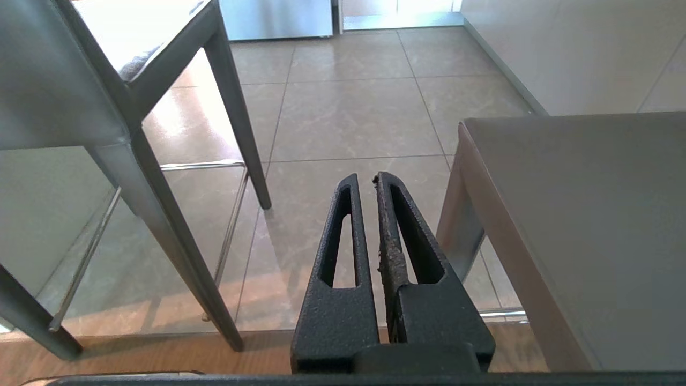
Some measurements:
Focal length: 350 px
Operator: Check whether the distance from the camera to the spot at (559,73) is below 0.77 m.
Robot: no
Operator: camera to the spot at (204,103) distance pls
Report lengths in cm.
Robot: about 146.1 cm
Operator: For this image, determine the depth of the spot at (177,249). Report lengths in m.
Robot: about 0.482 m
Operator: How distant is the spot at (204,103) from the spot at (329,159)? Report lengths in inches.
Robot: about 26.9 in
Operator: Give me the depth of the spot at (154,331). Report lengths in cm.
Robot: about 74.4 cm
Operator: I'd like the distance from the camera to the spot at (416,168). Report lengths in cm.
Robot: about 109.7 cm
